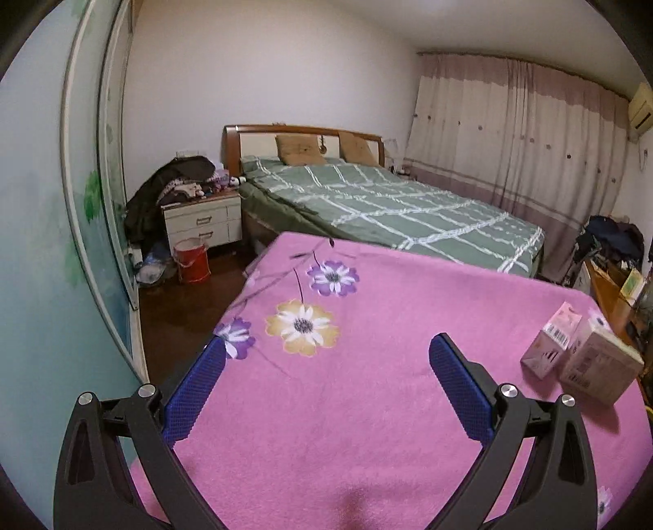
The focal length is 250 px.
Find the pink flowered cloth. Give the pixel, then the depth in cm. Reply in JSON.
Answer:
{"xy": [367, 387], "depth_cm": 18.4}

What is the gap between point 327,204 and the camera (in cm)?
129.8

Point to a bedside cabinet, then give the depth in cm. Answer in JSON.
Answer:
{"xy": [202, 220], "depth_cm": 158.6}

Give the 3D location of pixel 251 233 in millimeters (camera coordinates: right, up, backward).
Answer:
(-520, 255, -1743)

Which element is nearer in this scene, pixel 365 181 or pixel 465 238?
pixel 465 238

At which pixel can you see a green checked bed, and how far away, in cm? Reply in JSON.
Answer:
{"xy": [388, 208], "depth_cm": 135.7}

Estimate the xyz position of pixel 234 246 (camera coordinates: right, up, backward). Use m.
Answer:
(-0.711, 0.179, -1.913)

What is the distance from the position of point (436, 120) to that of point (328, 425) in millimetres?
3574

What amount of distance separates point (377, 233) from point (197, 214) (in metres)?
1.241

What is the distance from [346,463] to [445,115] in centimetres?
356.0

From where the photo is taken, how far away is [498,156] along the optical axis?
2.185 m

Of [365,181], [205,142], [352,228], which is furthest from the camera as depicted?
[365,181]

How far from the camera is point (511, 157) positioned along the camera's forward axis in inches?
81.23

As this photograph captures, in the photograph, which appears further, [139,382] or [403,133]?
[403,133]

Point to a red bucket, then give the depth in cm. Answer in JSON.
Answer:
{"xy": [191, 261], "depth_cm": 147.2}

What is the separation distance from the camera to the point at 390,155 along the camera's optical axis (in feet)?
9.899

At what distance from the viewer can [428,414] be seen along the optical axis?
16.0cm

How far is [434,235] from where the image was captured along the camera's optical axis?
1.029 metres

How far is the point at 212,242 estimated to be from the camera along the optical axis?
5.605ft

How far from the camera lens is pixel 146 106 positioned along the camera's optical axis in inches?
48.98

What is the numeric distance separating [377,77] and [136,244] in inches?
119.11
